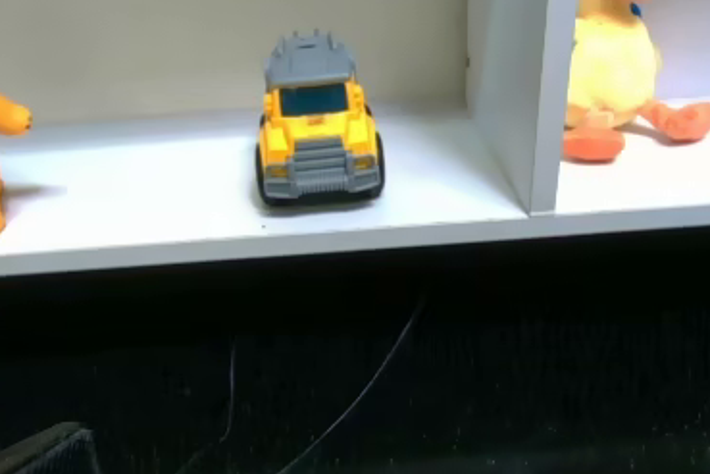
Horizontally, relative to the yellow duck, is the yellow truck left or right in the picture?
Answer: left
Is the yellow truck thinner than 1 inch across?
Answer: no
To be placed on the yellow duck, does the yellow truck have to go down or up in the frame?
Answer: up
